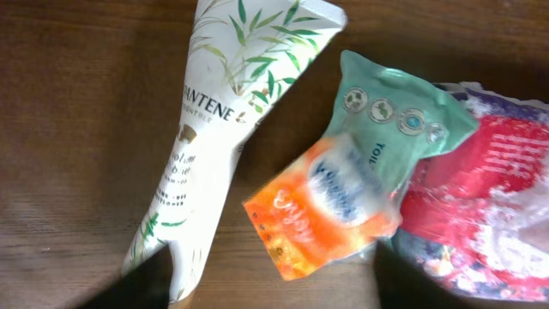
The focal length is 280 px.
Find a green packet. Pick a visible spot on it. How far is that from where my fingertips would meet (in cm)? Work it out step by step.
Where the fingertips would meet: at (272, 254), depth ~ 9.5 cm
Green packet: at (405, 120), depth ~ 14.2 cm
Forward = object depth - fingertip depth = 14.2 - 9.5 = 4.7 cm
Right of the fingertips ~ 6.7 cm
Down from the fingertips ~ -5.2 cm
Total distance = sqrt(forward**2 + right**2 + down**2) = sqrt(4.7**2 + 6.7**2 + (-5.2)**2) = 9.7 cm
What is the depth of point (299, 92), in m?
0.180
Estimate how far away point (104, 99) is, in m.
0.170
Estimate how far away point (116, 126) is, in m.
0.176
